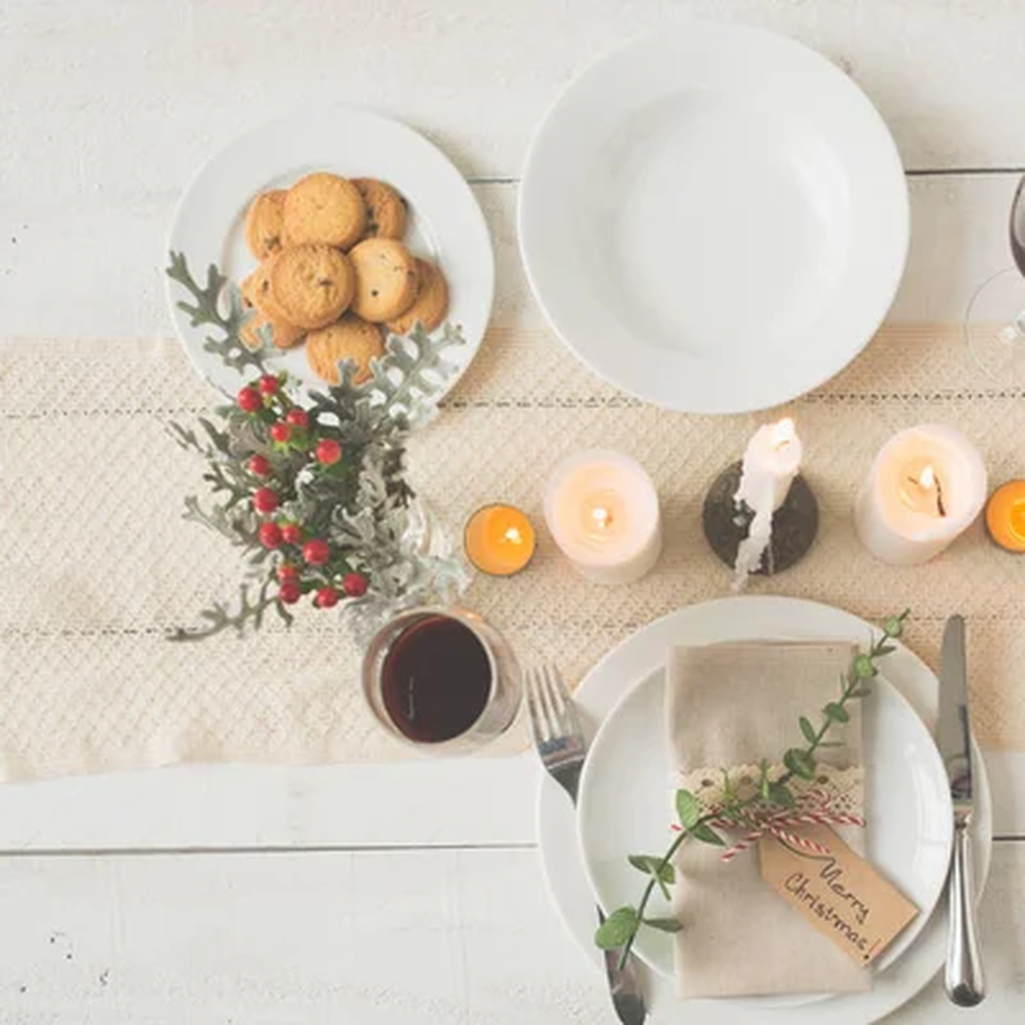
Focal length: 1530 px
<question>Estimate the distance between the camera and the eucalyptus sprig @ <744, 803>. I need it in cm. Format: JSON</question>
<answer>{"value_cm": 85.0}</answer>
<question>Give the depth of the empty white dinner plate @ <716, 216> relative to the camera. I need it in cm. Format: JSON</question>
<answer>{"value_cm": 93.7}</answer>
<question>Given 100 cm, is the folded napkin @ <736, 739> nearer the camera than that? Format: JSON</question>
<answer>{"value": true}</answer>
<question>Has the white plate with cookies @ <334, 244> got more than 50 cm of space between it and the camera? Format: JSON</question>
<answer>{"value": true}</answer>
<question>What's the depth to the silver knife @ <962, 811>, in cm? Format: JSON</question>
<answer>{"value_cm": 86.7}</answer>
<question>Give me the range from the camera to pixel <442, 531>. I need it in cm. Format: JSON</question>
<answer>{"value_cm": 90.9}</answer>
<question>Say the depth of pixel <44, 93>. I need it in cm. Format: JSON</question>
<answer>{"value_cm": 95.1}</answer>
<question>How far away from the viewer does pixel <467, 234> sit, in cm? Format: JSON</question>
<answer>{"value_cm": 91.3}</answer>
